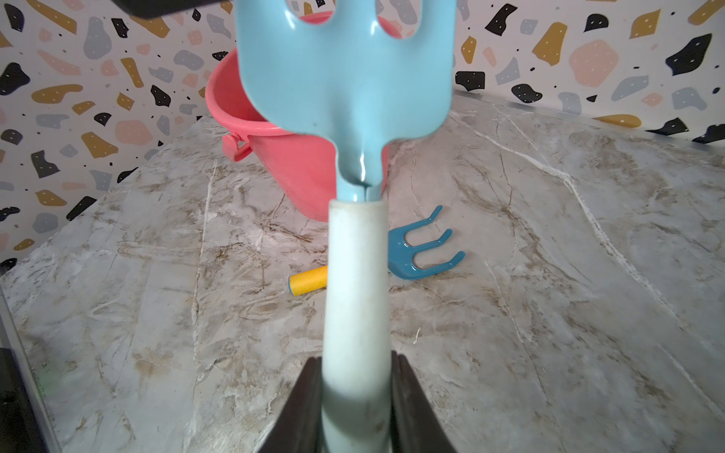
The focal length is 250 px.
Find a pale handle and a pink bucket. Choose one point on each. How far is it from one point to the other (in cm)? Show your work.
Pale handle: at (358, 354), depth ≈ 7.0 cm
Pink bucket: at (298, 157), depth ≈ 25.3 cm
Gap across the image ≈ 11.2 cm
Depth gap = 25.3 − 7.0 = 18.3 cm
Straight-line distance = √(gap across the image² + depth gap²) = √(11.2² + 18.3²) = 21.5 cm
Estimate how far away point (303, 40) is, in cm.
6.8
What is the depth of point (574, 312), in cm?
26.4
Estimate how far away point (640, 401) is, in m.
0.222
